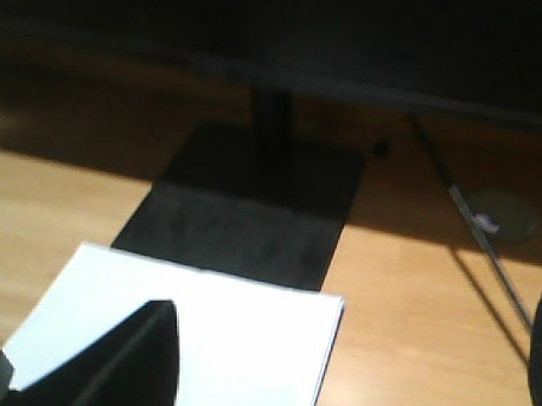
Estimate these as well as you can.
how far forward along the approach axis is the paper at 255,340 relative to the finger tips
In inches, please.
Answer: Looks like 10.1 in.
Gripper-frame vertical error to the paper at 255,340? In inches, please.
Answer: The gripper should go 7.0 in down.
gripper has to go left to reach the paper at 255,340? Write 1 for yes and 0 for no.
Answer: 1
